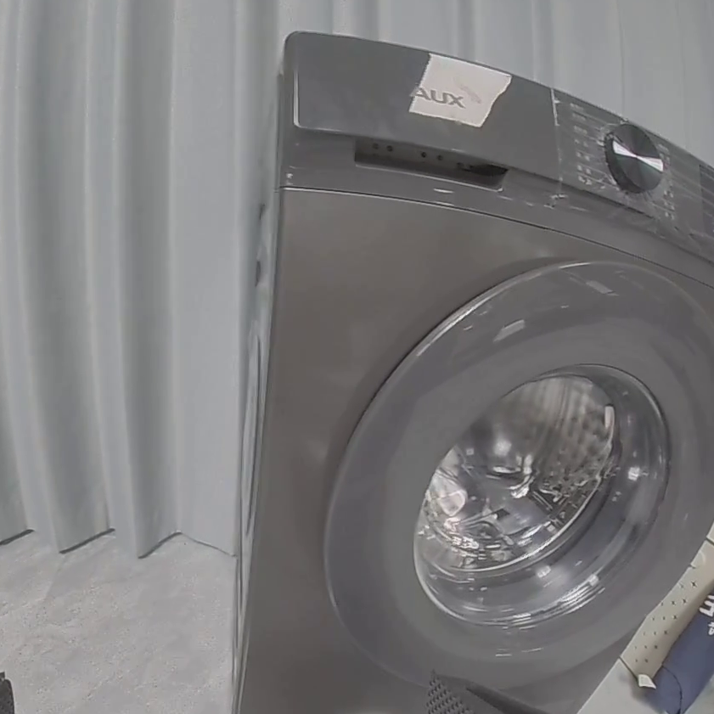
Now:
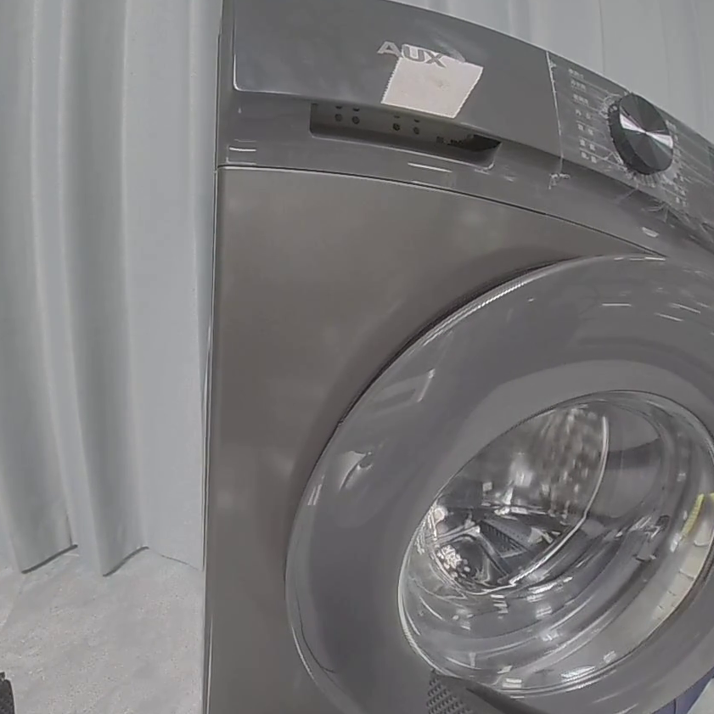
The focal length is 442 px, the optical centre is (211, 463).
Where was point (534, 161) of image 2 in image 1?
[537, 185]
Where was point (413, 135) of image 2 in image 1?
[437, 162]
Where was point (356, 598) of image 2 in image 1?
[383, 553]
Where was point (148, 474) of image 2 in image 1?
[185, 461]
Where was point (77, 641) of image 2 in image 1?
[115, 615]
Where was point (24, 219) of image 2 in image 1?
[77, 220]
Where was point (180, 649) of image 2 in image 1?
[212, 625]
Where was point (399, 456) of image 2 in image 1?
[421, 426]
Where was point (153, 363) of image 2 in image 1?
[194, 357]
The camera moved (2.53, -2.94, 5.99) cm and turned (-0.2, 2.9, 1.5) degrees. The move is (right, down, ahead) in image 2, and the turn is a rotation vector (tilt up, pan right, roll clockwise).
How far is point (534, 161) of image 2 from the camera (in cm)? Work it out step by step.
Match in image 1: (537, 185)
Lens distortion: too large to triangulate
Depth by eye ≈ 20.6 cm
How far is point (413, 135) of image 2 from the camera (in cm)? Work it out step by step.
Match in image 1: (437, 162)
Lens distortion: too large to triangulate
Depth by eye ≈ 21.1 cm
